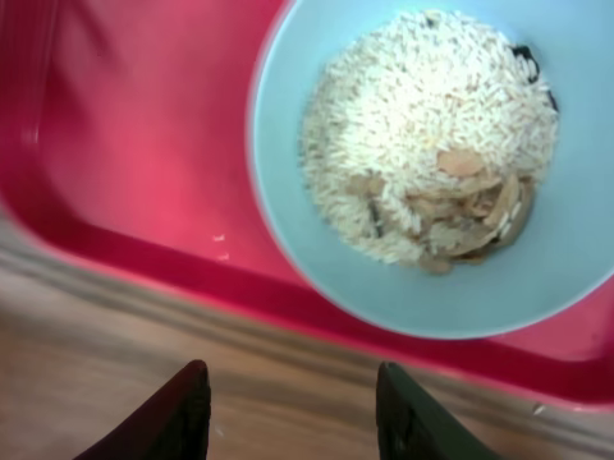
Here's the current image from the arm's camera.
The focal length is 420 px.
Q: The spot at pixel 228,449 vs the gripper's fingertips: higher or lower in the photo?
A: lower
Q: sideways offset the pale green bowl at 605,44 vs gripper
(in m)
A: 0.10m to the right
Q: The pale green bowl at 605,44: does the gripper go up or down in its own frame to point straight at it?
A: up
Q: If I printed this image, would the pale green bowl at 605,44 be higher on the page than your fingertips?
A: yes
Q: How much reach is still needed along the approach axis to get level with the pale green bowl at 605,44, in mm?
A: around 69mm
